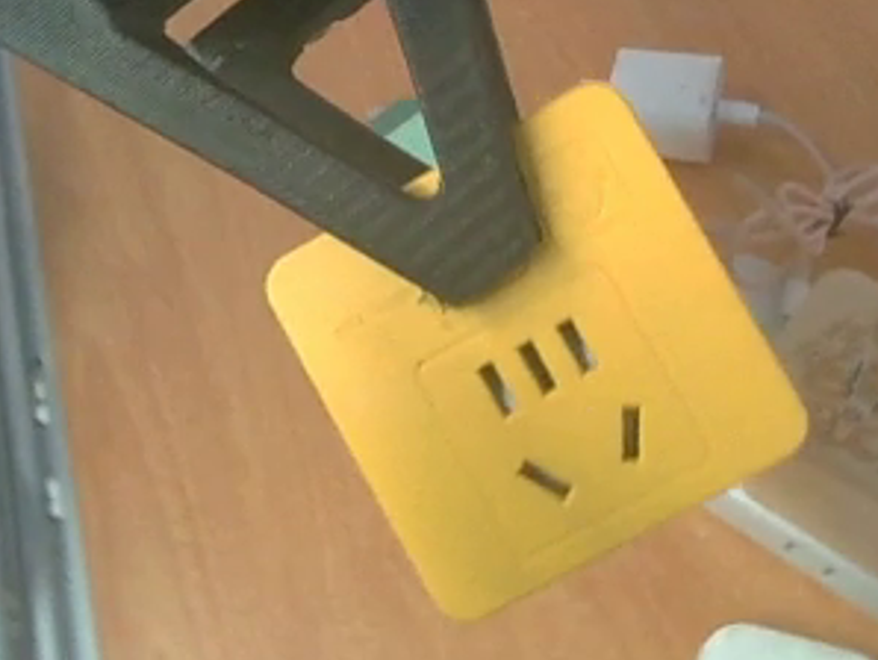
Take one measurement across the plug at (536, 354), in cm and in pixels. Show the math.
Real size: about 5.7 cm
Opposite edges: (356, 458), (714, 253)
Size in pixels = sqrt((714 - 356)^2 + (458 - 253)^2) = 413 px
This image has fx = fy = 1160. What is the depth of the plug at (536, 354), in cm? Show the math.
Depth = focal length * real size / size in pixels = 1160 * 5.7 / 413 = 16.0 cm
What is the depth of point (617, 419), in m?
0.16
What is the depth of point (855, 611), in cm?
35.1
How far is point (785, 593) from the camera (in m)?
0.36
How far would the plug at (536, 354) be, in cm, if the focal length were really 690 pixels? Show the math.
Depth = focal length * real size / size in pixels = 690 * 5.7 / 413 = 9.5 cm
